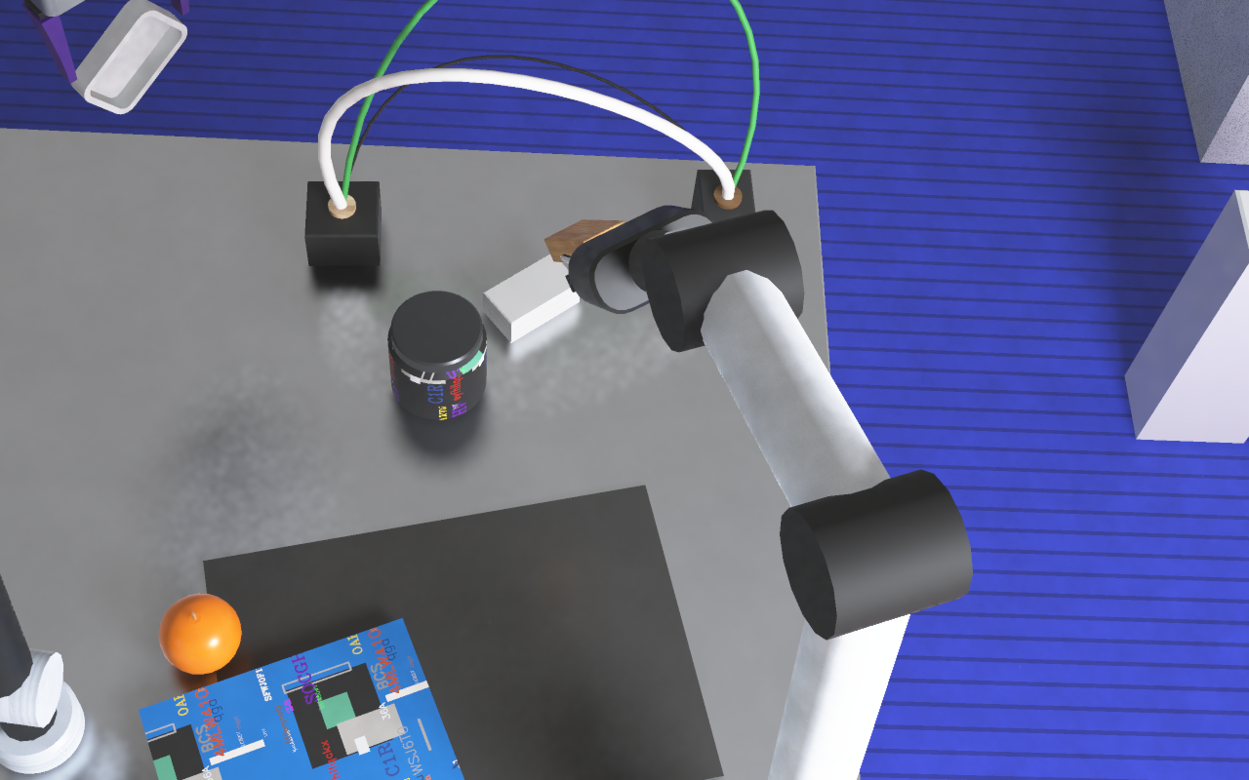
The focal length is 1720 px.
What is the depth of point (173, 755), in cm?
139.1
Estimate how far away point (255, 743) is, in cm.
140.1
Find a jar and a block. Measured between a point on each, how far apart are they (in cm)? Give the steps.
Jar: pixel (437, 355), depth ≈ 152.5 cm
Block: pixel (529, 298), depth ≈ 163.8 cm
Difference in the image plane ≈ 9.4 cm
Depth difference = 163.8 - 152.5 = 11.3 cm
Straight-line distance = √(difference in the image plane² + depth difference²) = √(9.4² + 11.3²) = 14.7 cm
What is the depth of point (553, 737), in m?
1.442
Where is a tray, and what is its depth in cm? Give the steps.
Location: (129, 56)
Opposite edges: (93, 103), (164, 9)
Size in pixels = √((164 - 93)² + (103 - 9)²) = 118 px
Physical size ≈ 9.8 cm
Depth = focal length · physical size / size in pixels = 1720 · 9.8 / 118 = 142.8 cm
